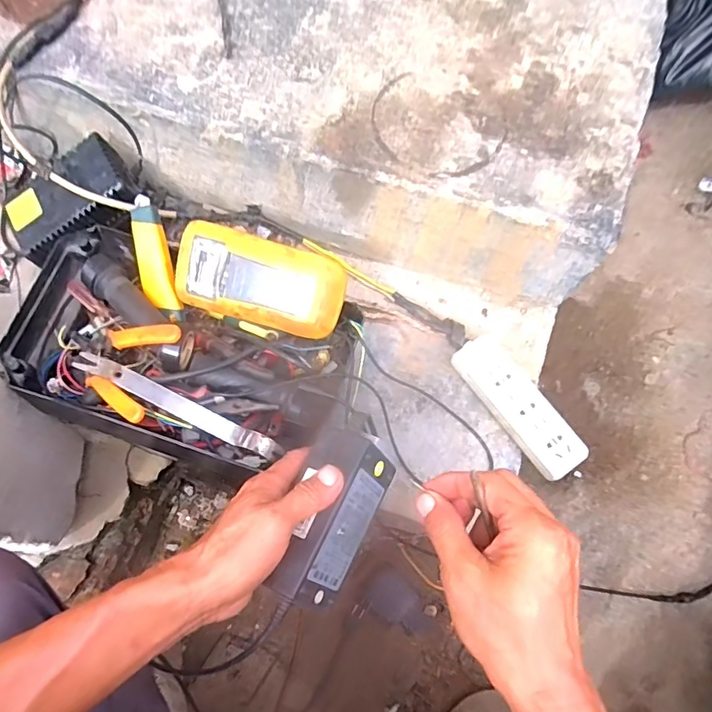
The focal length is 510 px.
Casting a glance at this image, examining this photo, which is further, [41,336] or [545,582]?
[41,336]

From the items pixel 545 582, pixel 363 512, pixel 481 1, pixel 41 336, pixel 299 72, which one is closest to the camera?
pixel 545 582

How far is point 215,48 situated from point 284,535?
1.911 feet

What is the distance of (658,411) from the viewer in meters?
0.943

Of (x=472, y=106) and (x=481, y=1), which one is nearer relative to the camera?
(x=472, y=106)

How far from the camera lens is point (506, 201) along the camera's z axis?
0.595 meters

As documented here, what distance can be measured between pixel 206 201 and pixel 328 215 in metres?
0.164

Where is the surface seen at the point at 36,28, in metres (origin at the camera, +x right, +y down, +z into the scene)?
(-0.378, -0.374, 0.623)

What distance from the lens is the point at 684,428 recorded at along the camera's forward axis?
0.935 m

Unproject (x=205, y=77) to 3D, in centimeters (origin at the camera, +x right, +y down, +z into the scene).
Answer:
(-17.9, -30.8, 62.6)

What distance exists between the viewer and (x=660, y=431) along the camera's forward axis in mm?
924

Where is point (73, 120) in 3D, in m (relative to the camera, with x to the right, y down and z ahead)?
(-0.349, -0.278, 0.635)

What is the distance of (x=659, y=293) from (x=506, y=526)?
898 mm

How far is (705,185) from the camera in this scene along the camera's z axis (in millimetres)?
1182

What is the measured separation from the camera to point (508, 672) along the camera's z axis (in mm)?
272

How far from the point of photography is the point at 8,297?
0.611 metres

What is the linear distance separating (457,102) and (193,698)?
2.775 ft

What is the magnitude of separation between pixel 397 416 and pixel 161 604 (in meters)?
0.376

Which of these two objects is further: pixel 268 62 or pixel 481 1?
pixel 481 1

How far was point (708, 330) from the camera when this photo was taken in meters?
1.015

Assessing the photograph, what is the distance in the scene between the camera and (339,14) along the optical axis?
0.689 metres

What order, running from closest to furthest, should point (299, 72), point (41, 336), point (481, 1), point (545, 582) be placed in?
point (545, 582)
point (41, 336)
point (299, 72)
point (481, 1)

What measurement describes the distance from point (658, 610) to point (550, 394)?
0.369 m
